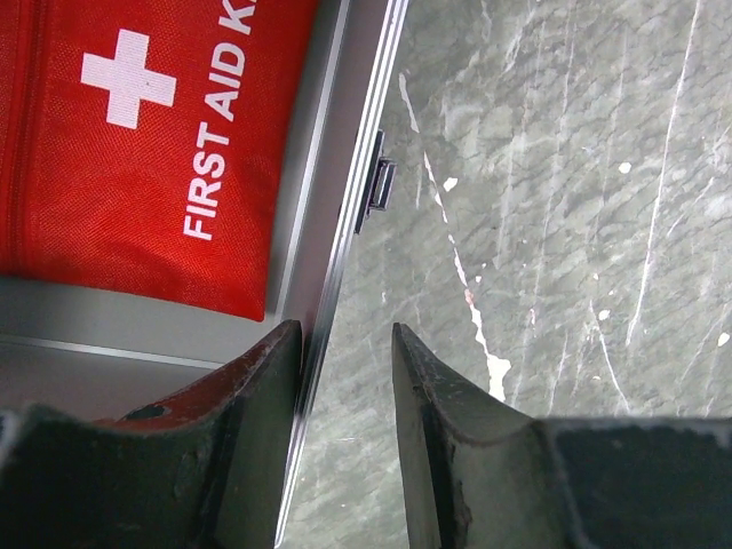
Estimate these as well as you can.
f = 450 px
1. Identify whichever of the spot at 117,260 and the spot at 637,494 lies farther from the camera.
spot at 117,260
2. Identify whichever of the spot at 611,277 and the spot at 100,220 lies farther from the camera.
spot at 611,277
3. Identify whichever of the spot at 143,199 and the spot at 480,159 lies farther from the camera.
spot at 480,159
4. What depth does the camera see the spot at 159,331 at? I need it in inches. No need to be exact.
9
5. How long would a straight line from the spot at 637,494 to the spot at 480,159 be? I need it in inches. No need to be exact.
9
